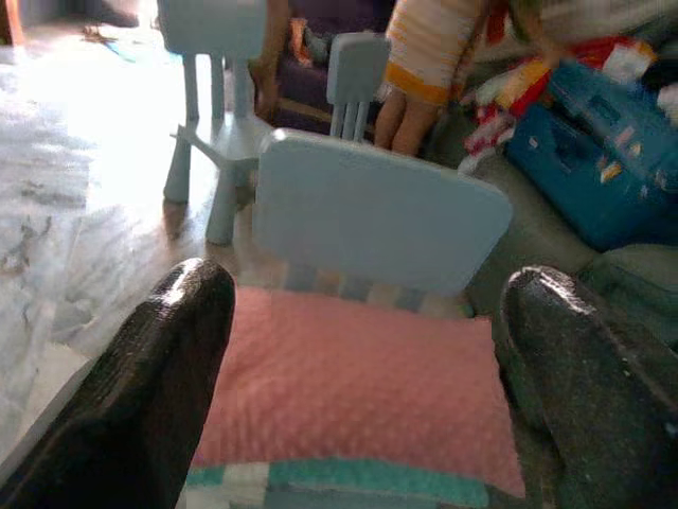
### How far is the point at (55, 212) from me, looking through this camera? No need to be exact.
Close to 50 in.

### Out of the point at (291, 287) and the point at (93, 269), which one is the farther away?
It's the point at (93, 269).

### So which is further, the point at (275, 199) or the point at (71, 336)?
My answer is the point at (71, 336).

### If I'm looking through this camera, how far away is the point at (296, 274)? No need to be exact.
Looks like 26 in.

